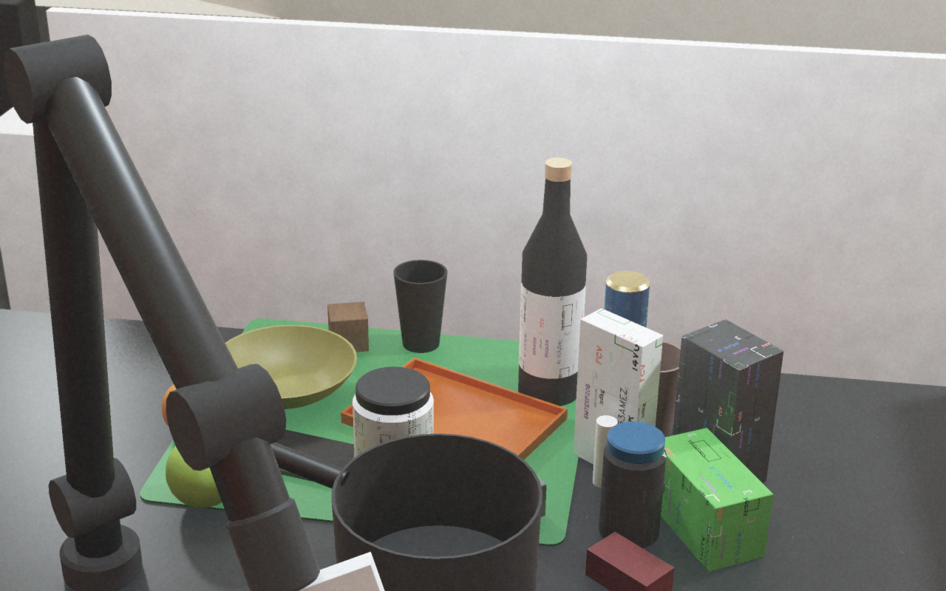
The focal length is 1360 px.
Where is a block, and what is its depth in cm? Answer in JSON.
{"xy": [350, 323], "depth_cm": 172.8}
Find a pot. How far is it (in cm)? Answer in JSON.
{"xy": [434, 512], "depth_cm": 141.4}
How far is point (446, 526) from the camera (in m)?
1.421
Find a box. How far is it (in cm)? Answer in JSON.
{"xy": [729, 391], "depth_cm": 141.8}
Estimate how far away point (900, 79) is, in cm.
183.7
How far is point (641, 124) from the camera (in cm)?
192.0
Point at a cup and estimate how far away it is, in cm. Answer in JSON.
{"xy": [420, 303], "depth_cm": 170.6}
